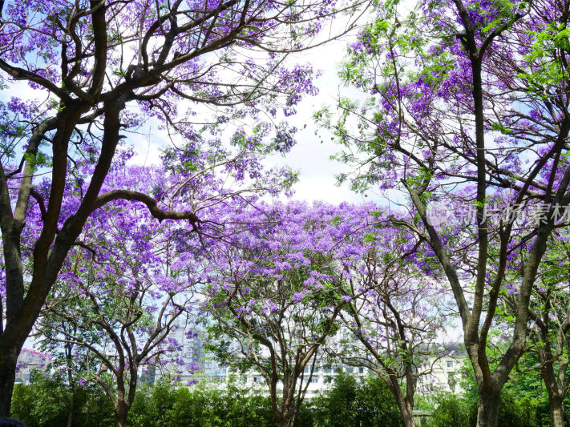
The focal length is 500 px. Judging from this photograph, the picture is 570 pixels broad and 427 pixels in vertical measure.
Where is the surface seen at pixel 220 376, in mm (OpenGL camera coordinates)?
(-1595, -4015, -12181)

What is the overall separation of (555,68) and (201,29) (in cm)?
284

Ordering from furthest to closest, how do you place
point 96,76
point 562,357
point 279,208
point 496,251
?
point 279,208 → point 562,357 → point 496,251 → point 96,76

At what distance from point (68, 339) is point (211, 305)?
11.2ft

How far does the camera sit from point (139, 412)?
11.2 metres

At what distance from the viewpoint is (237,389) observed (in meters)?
11.6

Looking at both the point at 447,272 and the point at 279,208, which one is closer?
the point at 447,272

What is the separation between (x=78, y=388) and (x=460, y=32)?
10766 millimetres

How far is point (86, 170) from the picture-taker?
7753mm

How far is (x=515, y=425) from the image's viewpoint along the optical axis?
11459mm

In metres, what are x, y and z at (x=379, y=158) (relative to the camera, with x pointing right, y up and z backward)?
(1.27, 0.74, -6.65)

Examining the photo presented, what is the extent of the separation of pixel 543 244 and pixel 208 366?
9893mm

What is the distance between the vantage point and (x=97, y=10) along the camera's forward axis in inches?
131

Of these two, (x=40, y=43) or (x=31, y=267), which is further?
(x=31, y=267)

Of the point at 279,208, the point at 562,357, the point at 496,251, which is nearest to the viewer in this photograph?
the point at 496,251

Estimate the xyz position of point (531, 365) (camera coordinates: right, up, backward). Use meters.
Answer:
(7.58, -4.69, -15.33)

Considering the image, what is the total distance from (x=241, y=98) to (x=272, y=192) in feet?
9.41

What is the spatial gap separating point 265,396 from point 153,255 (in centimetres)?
477

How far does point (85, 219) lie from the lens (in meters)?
4.08

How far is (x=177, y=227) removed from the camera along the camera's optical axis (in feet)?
30.3

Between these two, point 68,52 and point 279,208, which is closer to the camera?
point 68,52

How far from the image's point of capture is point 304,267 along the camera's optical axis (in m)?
9.78

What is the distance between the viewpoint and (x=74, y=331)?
11.0 meters
